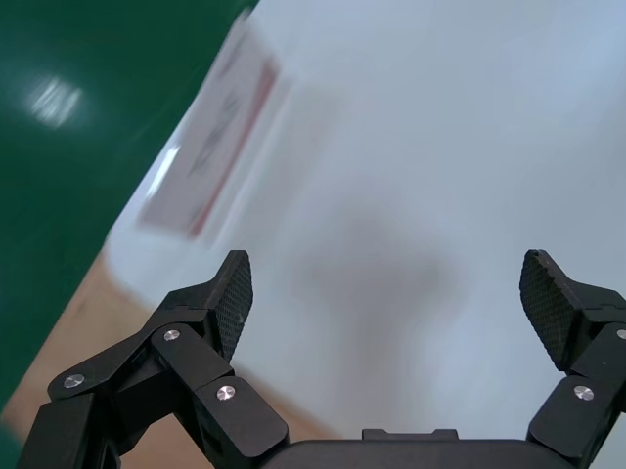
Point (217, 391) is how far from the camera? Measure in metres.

0.088

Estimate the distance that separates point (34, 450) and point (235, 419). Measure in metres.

0.035

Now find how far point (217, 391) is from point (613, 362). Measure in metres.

0.085

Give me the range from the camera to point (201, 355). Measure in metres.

0.100

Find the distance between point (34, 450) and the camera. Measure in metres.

0.079

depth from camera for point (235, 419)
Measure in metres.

0.081

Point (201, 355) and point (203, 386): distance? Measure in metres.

0.011

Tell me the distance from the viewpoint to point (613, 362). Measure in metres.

0.087

